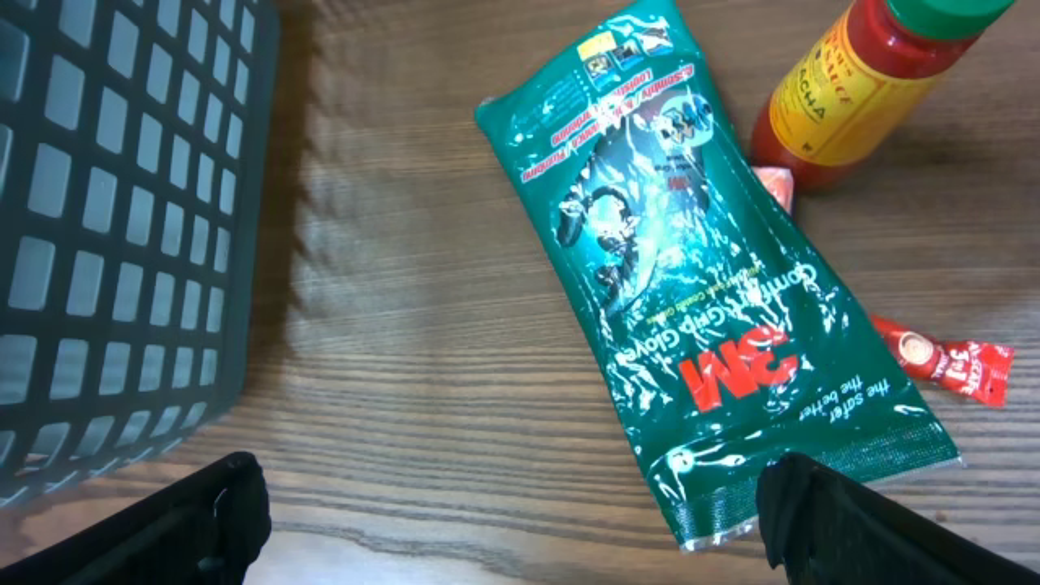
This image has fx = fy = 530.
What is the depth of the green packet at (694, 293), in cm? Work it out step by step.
Physical size ≈ 12.6 cm
Opposite edges: (597, 356), (797, 229)
Apparent size = sqrt((797 - 597)^2 + (356 - 229)^2) = 237 px
Depth = focal length * physical size / apparent size = 530 * 12.6 / 237 = 28.2 cm
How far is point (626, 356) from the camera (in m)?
0.301
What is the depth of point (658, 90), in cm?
29.8
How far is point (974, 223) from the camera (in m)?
0.308
